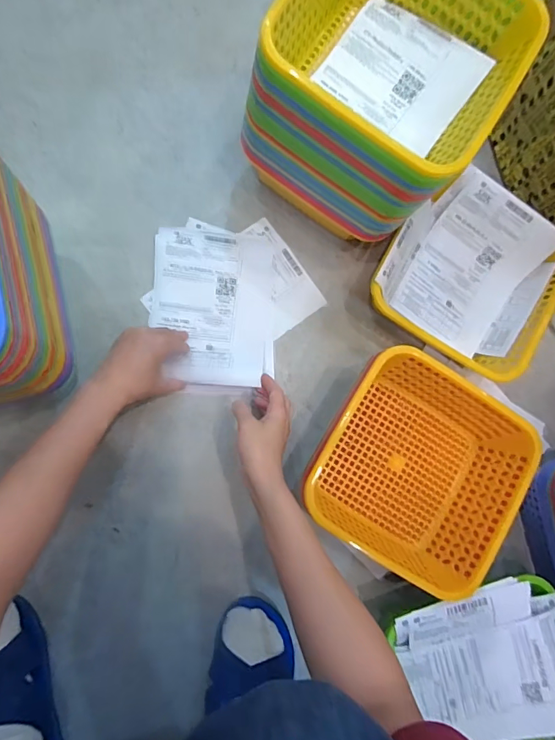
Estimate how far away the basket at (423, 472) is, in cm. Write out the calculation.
Edge pixels: (334, 421), (511, 527)
Real span ≈ 24.8 cm
Span in pixels = √((511 - 334)² + (527 - 421)²) = 206 px
Focal length ≈ 430 px
Depth = focal length × real span / span in pixels = 430 × 24.8 / 206 = 51.8 cm
